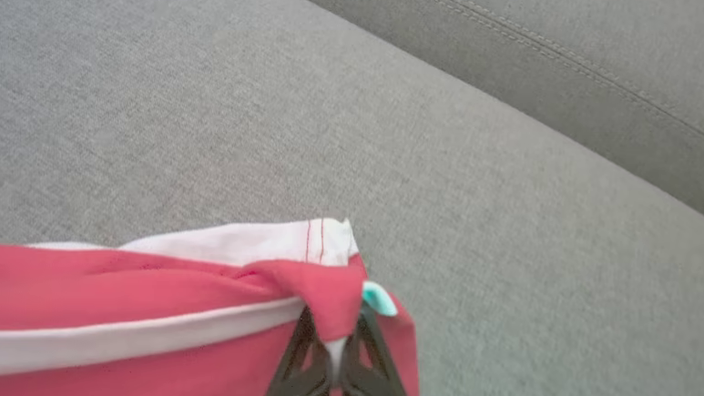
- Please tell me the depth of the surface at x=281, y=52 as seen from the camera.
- 25.0 cm
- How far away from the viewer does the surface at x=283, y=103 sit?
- 22.7 cm
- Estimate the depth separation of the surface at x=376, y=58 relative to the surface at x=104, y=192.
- 8.4 cm
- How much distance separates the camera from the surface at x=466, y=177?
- 22.4 cm
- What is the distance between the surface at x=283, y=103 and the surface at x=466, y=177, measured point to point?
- 9.5 cm
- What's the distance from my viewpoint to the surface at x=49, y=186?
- 17.7 cm
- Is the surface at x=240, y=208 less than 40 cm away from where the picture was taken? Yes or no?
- Yes
